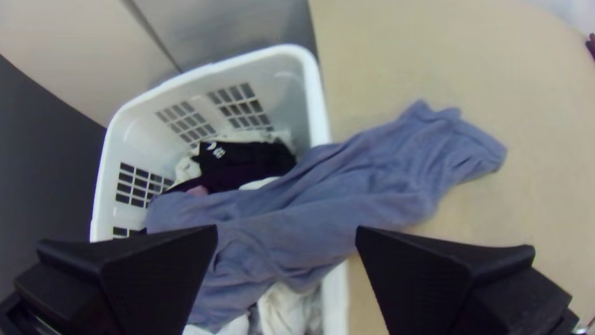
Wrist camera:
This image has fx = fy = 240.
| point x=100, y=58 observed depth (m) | 0.488 |
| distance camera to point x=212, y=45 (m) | 0.556 |
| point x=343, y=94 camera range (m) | 0.281 |
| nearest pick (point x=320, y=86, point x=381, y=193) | point x=381, y=193 |
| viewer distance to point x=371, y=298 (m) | 0.204 |
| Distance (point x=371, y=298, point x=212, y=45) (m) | 0.649 |
